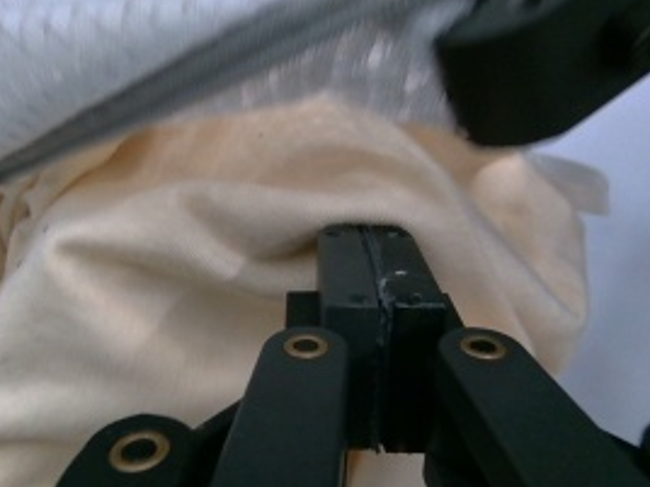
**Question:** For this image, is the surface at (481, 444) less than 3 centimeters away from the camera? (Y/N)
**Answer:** N

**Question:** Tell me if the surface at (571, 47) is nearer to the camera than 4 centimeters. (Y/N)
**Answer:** N

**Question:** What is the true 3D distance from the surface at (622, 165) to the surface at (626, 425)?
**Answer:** Estimated: 14.8 centimeters.

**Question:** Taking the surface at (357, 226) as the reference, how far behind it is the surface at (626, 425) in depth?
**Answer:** 8.5 centimeters farther.

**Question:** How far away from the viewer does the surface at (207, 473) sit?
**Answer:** 6.2 centimeters.

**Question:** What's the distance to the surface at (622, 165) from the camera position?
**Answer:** About 29.3 centimeters from the camera.

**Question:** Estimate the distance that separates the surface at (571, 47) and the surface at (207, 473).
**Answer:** Just about 7.1 centimeters.

